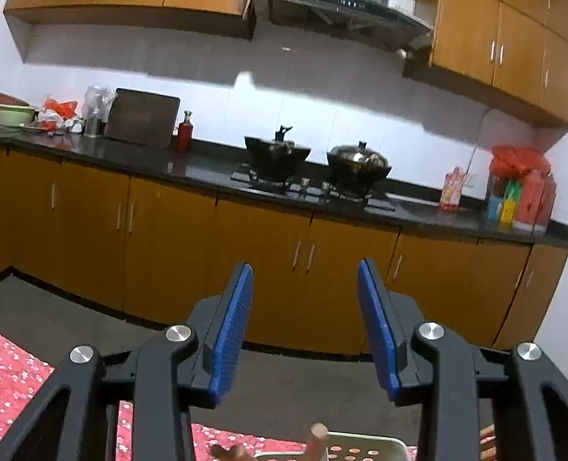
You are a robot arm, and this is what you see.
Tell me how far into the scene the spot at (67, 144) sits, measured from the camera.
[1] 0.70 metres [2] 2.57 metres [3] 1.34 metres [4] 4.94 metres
3
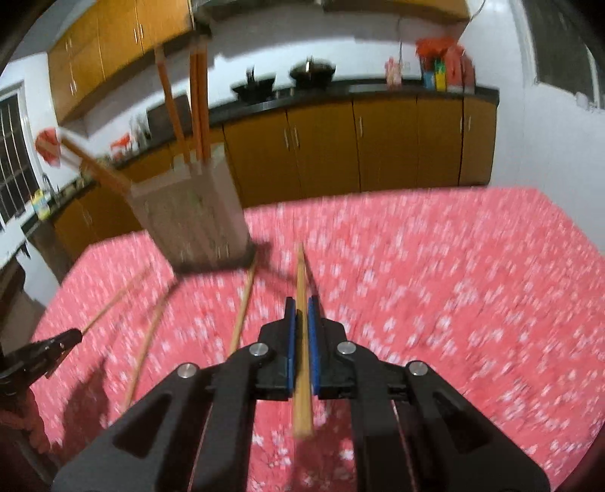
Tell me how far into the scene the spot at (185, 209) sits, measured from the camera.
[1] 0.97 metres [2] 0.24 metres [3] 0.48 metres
2
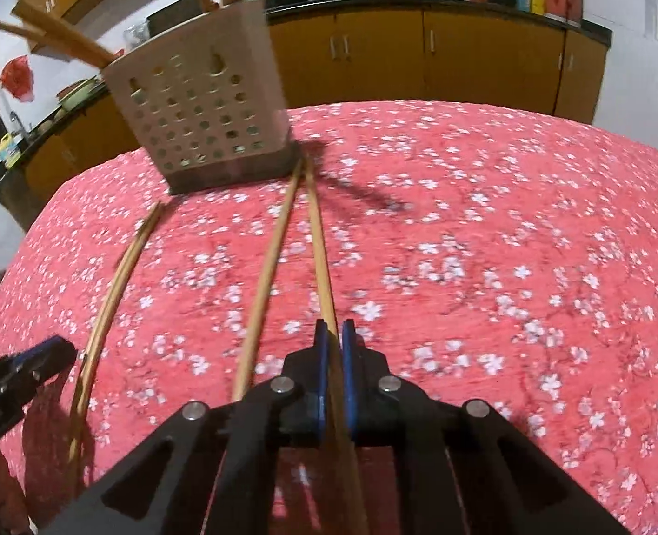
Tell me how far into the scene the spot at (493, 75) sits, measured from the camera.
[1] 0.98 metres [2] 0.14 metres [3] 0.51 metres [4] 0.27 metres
1
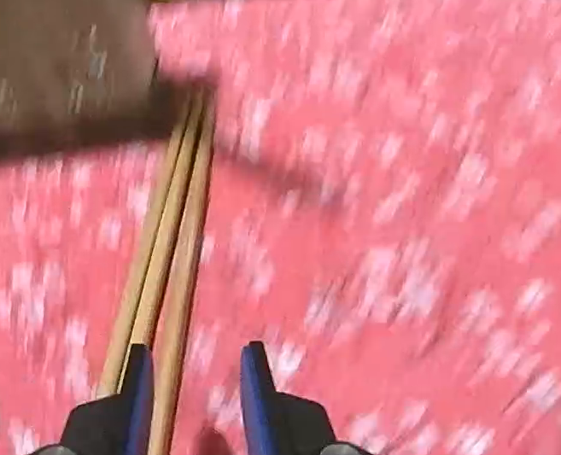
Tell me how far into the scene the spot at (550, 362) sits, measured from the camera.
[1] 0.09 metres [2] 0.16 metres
2
